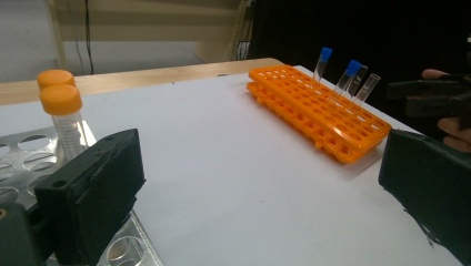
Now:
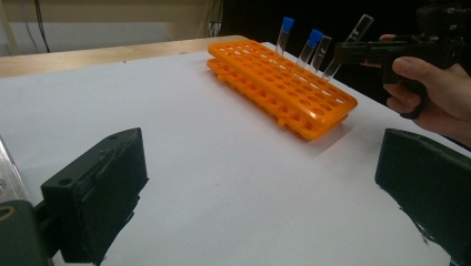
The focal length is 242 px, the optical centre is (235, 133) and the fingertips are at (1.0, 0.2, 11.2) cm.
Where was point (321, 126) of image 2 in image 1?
[357, 151]
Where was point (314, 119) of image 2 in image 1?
[350, 142]
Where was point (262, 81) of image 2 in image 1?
[299, 105]
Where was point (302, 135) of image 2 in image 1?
[338, 158]
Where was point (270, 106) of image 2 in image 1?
[307, 129]
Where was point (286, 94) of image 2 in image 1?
[322, 118]
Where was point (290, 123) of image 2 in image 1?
[326, 146]
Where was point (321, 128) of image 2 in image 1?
[357, 152]
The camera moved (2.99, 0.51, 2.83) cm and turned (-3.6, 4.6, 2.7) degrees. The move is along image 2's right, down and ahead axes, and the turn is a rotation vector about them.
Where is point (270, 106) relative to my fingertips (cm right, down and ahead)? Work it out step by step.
Same point in image 1: (307, 129)
Lens distortion: small
With the camera's turn undone = (307, 129) rotated by (3.6, -4.6, -2.7) degrees = (286, 111)
Parallax in x = 286 - 270 = 16 px
Pixels from centre = 286 - 235 = 51 px
Depth = (focal length * move right - pixels from centre * move ahead) / parallax = (242 * 2.99 - 51 * 2.83) / 16 = (723.58 - 144.33) / 16 = 579.25 / 16 = 36.2 cm
Right of the camera ~ 5.3 cm
Down from the camera ~ -3.9 cm
From the fingertips = (right, down, depth) - fingertips = (5.3, -3.9, 36.2) - (1.0, 0.2, 11.2) = (4.3, -4.1, 25.0) cm
Between the fingers? no
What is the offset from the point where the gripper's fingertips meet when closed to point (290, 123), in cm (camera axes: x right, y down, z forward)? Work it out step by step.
Same point in image 1: (326, 146)
Lens distortion: small
With the camera's turn undone = (326, 146) rotated by (3.6, -4.6, -2.7) degrees = (305, 127)
Parallax in x = 305 - 290 = 15 px
Pixels from centre = 305 - 235 = 70 px
Depth = (focal length * move right - pixels from centre * move ahead) / parallax = (242 * 2.99 - 70 * 2.83) / 15 = (723.58 - 198.1) / 15 = 525.48 / 15 = 35.0 cm
Right of the camera = (x - centre x) * depth / focal length = (290 - 235) * 35.0 / 242 = 8.0 cm
Down from the camera = (y - centre y) * depth / focal length = (123 - 133) * 35.0 / 242 = -1.4 cm
From the fingertips = (right, down, depth) - fingertips = (8.0, -1.4, 35.0) - (1.0, 0.2, 11.2) = (7.0, -1.6, 23.8) cm
Between the fingers? no
